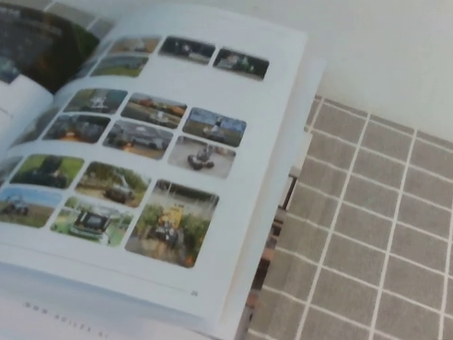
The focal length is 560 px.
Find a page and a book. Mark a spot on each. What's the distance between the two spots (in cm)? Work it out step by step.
Page: at (125, 193), depth ≈ 33.7 cm
Book: at (114, 170), depth ≈ 34.8 cm
Difference in the image plane ≈ 1.8 cm
Depth difference = 34.8 − 33.7 = 1.1 cm
Distance = √(difference in the image plane² + depth difference²) = √(1.8² + 1.1²) = 2.1 cm
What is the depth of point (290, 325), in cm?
38.7
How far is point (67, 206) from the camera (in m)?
0.33
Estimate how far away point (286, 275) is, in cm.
41.2
